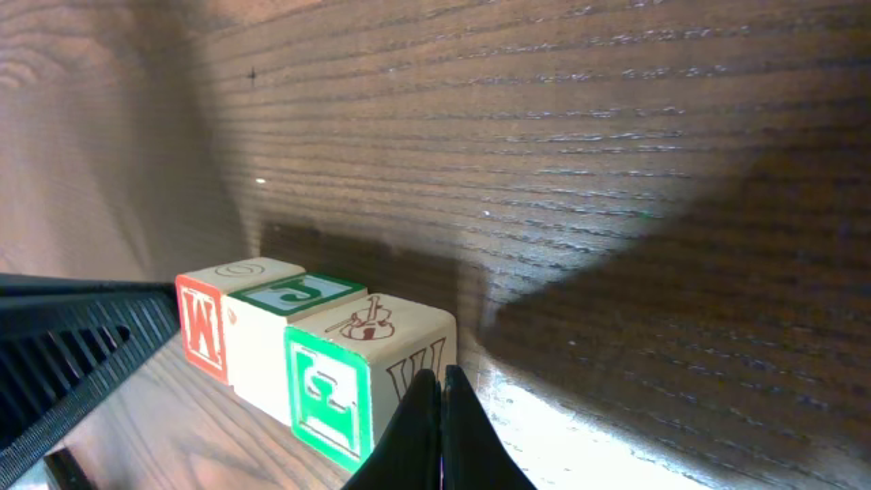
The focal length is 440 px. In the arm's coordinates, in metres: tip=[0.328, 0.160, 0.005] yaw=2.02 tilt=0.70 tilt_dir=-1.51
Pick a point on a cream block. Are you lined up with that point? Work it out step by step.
Cream block: at (255, 357)
Where the gripper would land if it went straight down: (474, 375)
Offset right in the image ≈ -0.047 m
Offset up in the image ≈ 0.002 m
Image right, in the arm's axes = (cos(yaw), sin(yaw)) = (cos(2.02), sin(2.02)) = (-0.434, 0.901)
Image up, in the arm's axes = (-sin(yaw), cos(yaw)) = (-0.901, -0.434)
Move = offset right * image right + offset up * image up = -0.047 * (-0.434, 0.901) + 0.002 * (-0.901, -0.434) = (0.019, -0.043) m
Goal = tip + move = (0.328, 0.160) + (0.019, -0.043) = (0.347, 0.117) m
Distance to move = sqrt(0.019^2 + (-0.043)^2) = 0.047 m
Lined up (within 0.02 m)? 0.047 >= 0.02, so no
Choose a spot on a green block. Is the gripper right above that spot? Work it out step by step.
Green block: at (328, 392)
Where the gripper would land if it went straight down: (474, 375)
Offset right in the image ≈ -0.019 m
Offset up in the image ≈ 0.002 m
Image right, in the arm's axes = (cos(yaw), sin(yaw)) = (cos(2.02), sin(2.02)) = (-0.434, 0.901)
Image up, in the arm's axes = (-sin(yaw), cos(yaw)) = (-0.901, -0.434)
Move = offset right * image right + offset up * image up = -0.019 * (-0.434, 0.901) + 0.002 * (-0.901, -0.434) = (0.006, -0.018) m
Goal = tip + move = (0.328, 0.160) + (0.006, -0.018) = (0.334, 0.142) m
Distance to move = sqrt(0.006^2 + (-0.018)^2) = 0.019 m
Lined up (within 0.02 m)? 0.019 < 0.02, so yes
